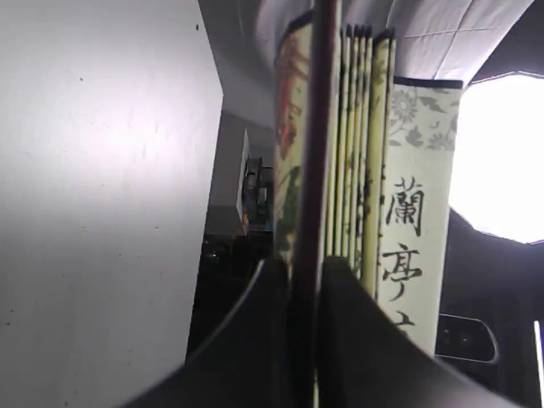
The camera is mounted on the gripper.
Depth of the spot at pixel (449, 17) minus depth of the spot at pixel (145, 375)?
=> 1403 mm.
How far is the spot at pixel (449, 17) located from the spot at pixel (153, 284)?
=> 1779 mm.
For this image, is the spot at pixel (126, 289) less than 200 mm away from the camera?
=> No.
Determine whether the spot at pixel (44, 249) is positioned farther from the camera than the spot at pixel (153, 284).
=> No.
Pick the farther one: the spot at pixel (45, 175) or the spot at pixel (503, 100).
=> The spot at pixel (503, 100).
From the spot at pixel (145, 375), how far is the spot at pixel (44, 249)?
=> 235 mm.
How far apart are the spot at pixel (126, 289) and the spot at pixel (503, 100) in real space, point to point?
=> 2965 mm.
